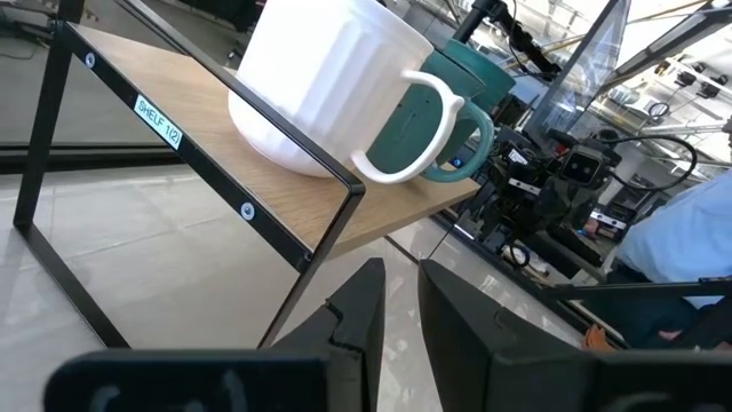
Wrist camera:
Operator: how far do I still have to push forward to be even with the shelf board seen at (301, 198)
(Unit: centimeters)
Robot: Around 8.6 cm forward.
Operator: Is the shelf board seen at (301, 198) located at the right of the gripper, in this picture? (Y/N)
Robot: N
